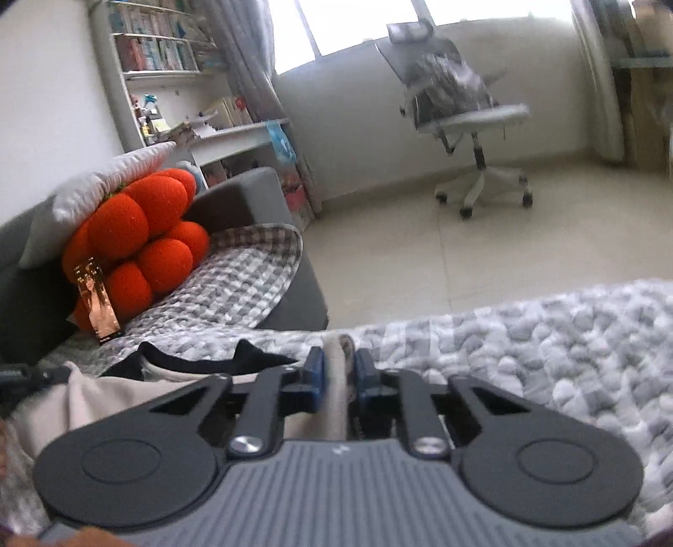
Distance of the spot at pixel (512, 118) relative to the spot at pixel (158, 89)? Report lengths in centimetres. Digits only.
187.5
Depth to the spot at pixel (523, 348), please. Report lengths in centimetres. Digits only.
15.9
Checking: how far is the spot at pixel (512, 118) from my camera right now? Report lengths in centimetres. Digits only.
109.3
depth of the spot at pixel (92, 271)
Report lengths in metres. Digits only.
0.435
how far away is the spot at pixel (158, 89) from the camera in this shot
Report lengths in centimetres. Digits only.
133.9
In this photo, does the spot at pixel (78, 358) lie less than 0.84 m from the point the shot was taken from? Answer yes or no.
yes
